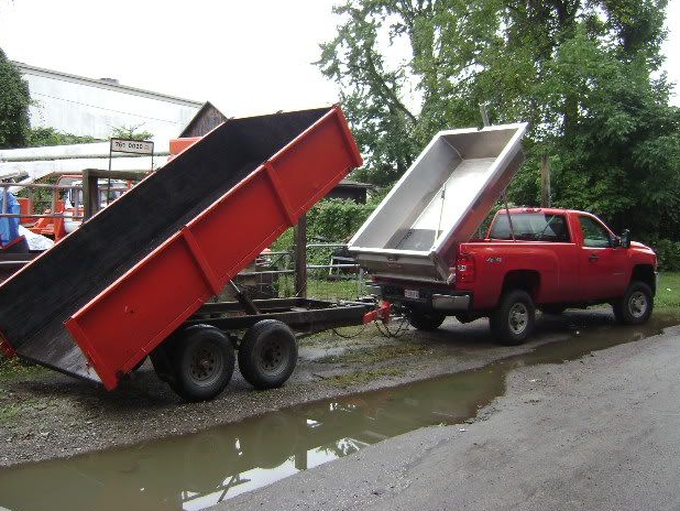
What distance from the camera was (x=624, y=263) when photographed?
37.8 ft

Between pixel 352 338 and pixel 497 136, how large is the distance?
12.6ft

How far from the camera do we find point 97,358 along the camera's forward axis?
5.90 metres

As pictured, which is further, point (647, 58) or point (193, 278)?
point (647, 58)

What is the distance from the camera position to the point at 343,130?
318 inches

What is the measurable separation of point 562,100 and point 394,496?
13.5 m

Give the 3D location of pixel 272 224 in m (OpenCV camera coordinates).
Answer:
(-0.74, -0.34, 7.37)

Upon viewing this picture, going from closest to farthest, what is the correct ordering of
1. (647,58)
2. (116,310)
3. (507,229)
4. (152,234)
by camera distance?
(116,310)
(152,234)
(507,229)
(647,58)

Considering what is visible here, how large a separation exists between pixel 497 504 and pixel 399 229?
6169 mm

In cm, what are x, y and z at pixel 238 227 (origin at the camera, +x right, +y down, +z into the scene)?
(-106, -29, 704)

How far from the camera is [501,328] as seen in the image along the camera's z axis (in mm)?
9831

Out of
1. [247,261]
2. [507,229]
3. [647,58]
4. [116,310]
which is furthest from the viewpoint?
[647,58]

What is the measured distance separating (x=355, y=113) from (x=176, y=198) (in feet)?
95.9

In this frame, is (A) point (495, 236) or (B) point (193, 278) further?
(A) point (495, 236)

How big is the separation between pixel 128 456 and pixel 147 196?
12.6 feet

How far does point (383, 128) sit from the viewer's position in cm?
3728

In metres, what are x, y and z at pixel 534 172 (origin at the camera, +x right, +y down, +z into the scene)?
(5.69, -2.43, 19.81)

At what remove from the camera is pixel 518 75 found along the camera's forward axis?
14929 millimetres

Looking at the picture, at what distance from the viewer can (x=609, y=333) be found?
1126cm

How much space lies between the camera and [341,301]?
30.6ft

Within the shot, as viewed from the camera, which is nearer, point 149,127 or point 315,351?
point 315,351

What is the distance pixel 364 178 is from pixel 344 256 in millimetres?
21308

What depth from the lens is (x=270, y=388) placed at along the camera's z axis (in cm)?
743
